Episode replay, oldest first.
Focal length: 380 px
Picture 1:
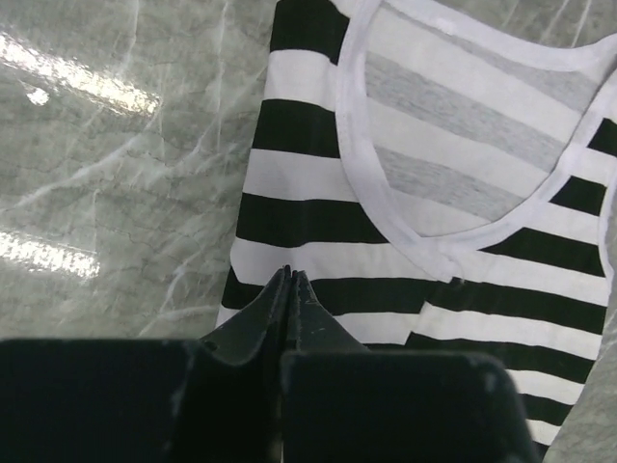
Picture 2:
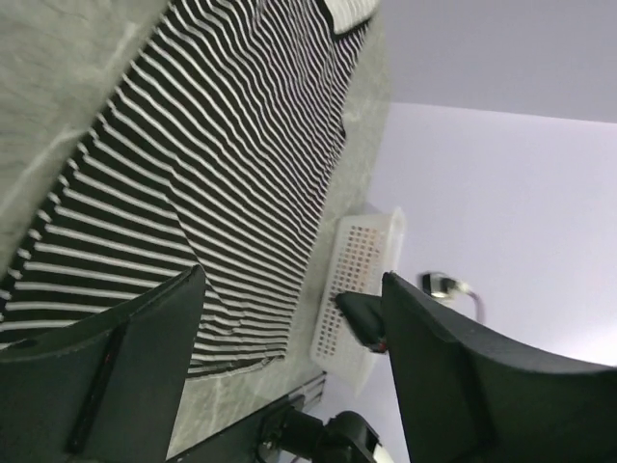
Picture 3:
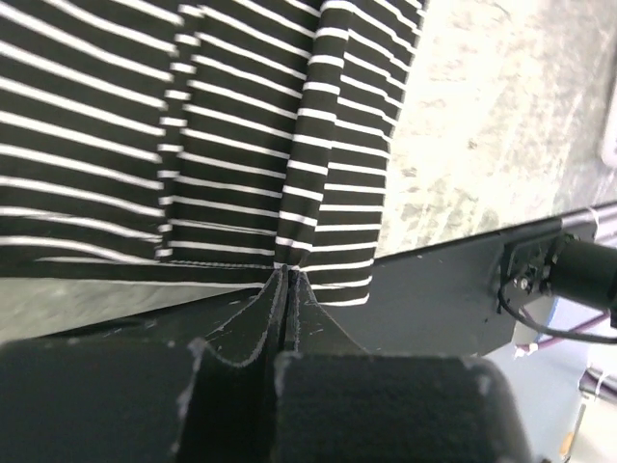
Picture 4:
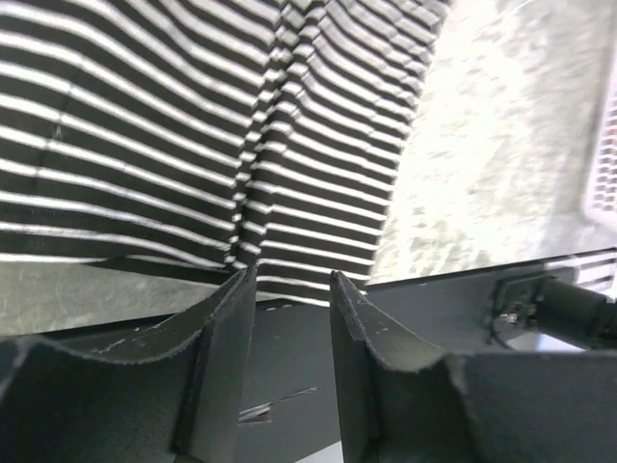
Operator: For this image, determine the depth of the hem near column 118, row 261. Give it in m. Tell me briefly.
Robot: I'd estimate 0.166 meters.
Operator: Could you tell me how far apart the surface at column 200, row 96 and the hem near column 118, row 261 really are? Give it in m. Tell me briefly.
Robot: About 0.082 meters.
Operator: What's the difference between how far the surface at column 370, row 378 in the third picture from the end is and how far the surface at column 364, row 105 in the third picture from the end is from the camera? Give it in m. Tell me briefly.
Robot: Something like 0.196 meters.
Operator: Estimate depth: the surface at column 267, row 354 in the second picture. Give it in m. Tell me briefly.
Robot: About 0.498 meters from the camera.
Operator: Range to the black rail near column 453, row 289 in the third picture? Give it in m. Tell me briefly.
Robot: Its depth is about 0.305 meters.
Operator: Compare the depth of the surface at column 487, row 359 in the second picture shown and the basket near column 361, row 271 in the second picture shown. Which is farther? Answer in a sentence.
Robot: The basket near column 361, row 271 in the second picture shown is further.
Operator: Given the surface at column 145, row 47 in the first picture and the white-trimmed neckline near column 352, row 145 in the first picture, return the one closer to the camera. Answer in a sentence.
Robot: That would be the surface at column 145, row 47 in the first picture.
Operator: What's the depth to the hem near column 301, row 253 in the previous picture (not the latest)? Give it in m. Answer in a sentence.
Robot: The hem near column 301, row 253 in the previous picture (not the latest) sits about 0.170 meters away.
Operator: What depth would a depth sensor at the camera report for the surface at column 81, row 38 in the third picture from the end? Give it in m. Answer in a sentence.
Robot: The surface at column 81, row 38 in the third picture from the end sits about 0.178 meters away.
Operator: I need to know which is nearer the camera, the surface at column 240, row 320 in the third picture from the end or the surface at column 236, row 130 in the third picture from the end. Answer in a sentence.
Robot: The surface at column 236, row 130 in the third picture from the end is nearer the lens.
